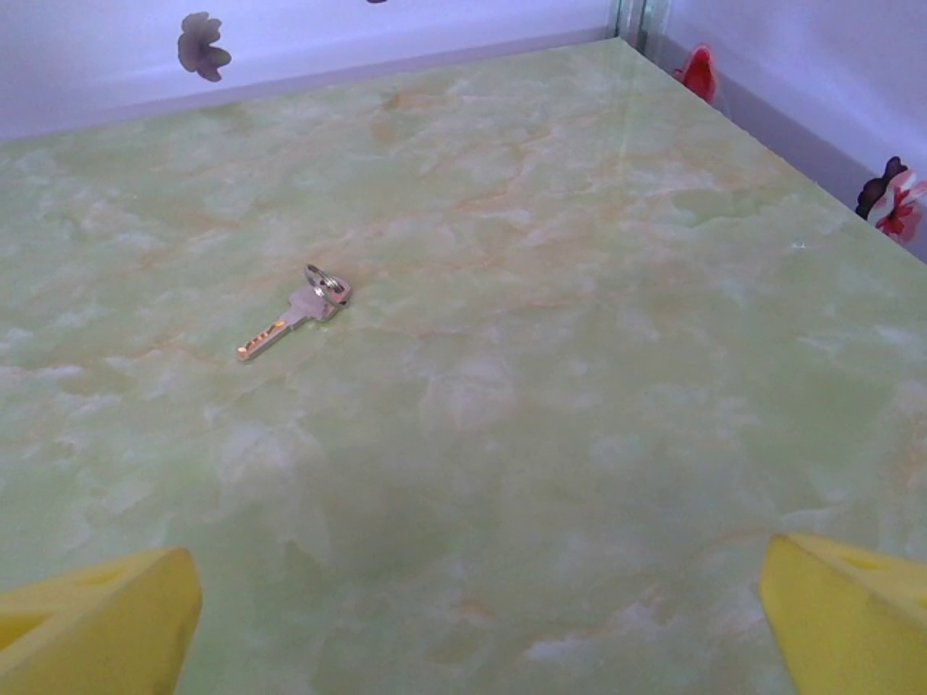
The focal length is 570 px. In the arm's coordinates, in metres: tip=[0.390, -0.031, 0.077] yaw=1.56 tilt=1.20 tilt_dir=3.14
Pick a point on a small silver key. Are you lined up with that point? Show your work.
Small silver key: pixel (323, 297)
Where the gripper would land if lowered straight down: (488, 677)
Offset right in the picture ≈ -0.062 m
Offset up in the picture ≈ 0.137 m
Picture right, in the arm's axes = (cos(yaw), sin(yaw)) = (cos(1.56), sin(1.56)) = (0.011, 1.000)
Picture up, in the arm's axes = (-sin(yaw), cos(yaw)) = (-1.000, 0.011)
Move = offset right × picture right + offset up × picture up = -0.062 × (0.011, 1.000) + 0.137 × (-1.000, 0.011) = (-0.138, -0.060) m
Goal = tip + move = (0.390, -0.031) + (-0.138, -0.060) = (0.252, -0.091) m
Distance to move = √((-0.138)² + (-0.060)²) = 0.150 m
Lined up (within 0.02 m)? 0.150 ≥ 0.02, so no
